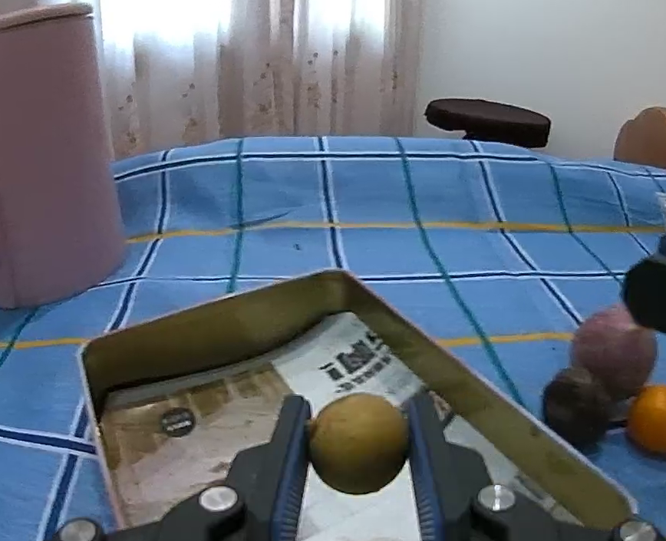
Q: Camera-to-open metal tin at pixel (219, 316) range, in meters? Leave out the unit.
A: 0.235
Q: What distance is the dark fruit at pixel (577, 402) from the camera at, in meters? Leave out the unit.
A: 0.193
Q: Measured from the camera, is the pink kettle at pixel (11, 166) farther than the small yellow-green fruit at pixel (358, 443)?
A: Yes
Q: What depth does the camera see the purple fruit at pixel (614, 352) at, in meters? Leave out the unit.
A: 0.199
